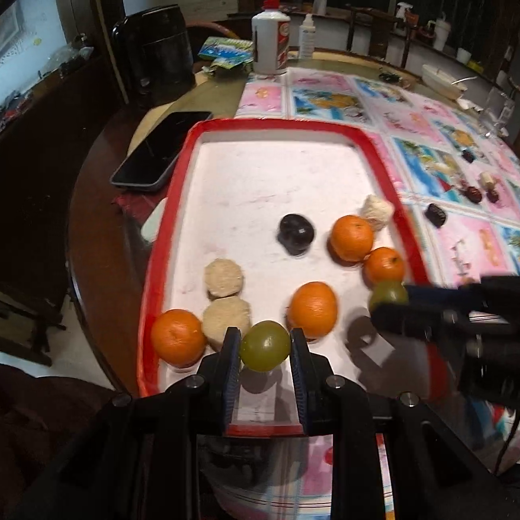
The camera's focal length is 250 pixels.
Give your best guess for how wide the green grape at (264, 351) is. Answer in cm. 2.6 cm wide.
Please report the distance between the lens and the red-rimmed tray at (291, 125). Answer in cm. Approximately 25.1 cm.
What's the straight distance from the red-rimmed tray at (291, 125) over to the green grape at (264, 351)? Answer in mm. I'd say 252 mm.
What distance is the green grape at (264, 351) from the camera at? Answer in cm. That's 10.8 cm.
